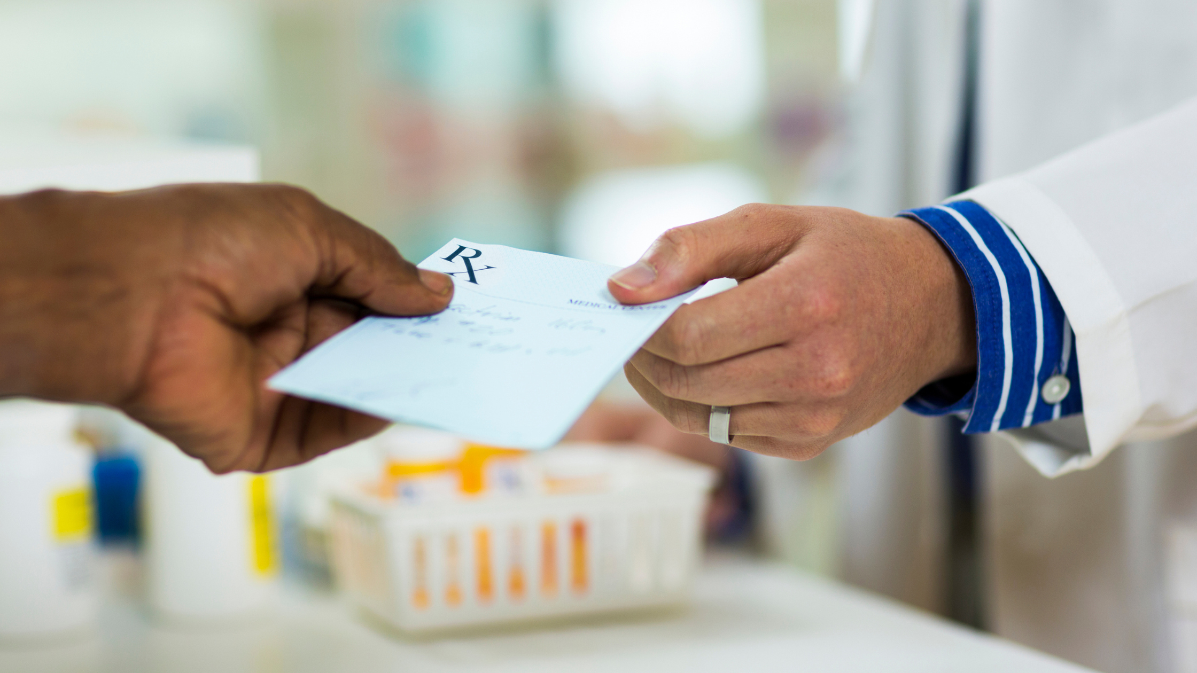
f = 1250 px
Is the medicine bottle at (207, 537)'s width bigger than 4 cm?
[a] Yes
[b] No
a

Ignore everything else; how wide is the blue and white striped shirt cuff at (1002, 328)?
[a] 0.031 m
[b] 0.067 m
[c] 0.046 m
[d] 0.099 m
d

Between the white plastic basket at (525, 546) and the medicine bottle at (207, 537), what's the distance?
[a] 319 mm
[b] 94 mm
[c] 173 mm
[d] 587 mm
c

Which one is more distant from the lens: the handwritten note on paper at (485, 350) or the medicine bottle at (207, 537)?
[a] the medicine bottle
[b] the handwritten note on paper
a

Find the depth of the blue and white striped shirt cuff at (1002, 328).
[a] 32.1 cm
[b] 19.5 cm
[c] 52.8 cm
c

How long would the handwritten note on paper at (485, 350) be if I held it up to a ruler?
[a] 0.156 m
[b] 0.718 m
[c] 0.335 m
a

